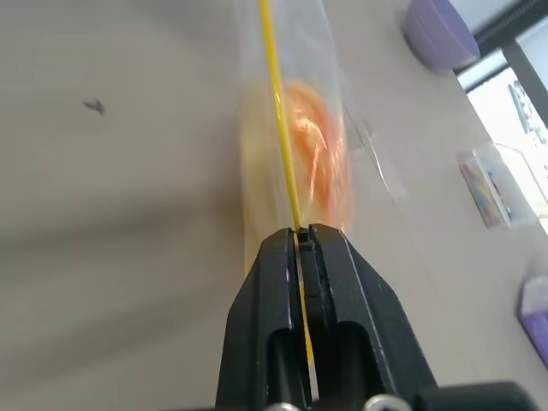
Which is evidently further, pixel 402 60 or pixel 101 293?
pixel 402 60

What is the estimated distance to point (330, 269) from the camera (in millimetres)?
71

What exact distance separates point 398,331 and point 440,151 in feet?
1.28

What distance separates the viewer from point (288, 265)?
77 mm

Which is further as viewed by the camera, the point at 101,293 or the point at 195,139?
the point at 195,139

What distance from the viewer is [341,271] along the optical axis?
7.1 cm

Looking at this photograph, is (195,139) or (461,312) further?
(461,312)

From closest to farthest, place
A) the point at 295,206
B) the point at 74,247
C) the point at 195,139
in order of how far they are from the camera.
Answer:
the point at 295,206, the point at 74,247, the point at 195,139

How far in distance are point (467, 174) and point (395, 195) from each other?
18.2 centimetres

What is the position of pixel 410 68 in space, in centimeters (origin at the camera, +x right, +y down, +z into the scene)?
(18.1, -17.6, 43.1)

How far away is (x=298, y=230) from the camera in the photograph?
95 millimetres

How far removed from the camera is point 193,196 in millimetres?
160

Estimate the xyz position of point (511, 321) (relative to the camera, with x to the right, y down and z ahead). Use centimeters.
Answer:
(25.7, 12.4, 35.4)

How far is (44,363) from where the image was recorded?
0.340ft

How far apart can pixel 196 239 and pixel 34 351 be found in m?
0.07

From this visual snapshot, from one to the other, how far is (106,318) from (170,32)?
0.501 ft

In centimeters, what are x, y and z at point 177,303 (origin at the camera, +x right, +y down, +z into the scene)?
(-3.7, 4.0, 13.7)

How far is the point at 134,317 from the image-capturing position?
0.12 metres

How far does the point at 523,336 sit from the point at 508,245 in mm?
121

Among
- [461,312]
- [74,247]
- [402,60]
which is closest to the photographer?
[74,247]

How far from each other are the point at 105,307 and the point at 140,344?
0.02 meters

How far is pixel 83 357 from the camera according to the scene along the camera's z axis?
0.11m

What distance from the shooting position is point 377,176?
0.28 metres
